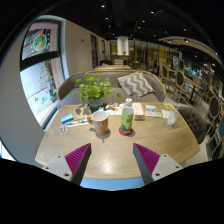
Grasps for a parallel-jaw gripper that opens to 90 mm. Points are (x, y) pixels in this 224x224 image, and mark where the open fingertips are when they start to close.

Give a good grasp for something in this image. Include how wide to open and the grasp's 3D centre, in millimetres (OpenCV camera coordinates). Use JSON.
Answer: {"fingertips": [[121, 105], [134, 104]], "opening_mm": 68, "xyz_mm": [78, -30, 429]}

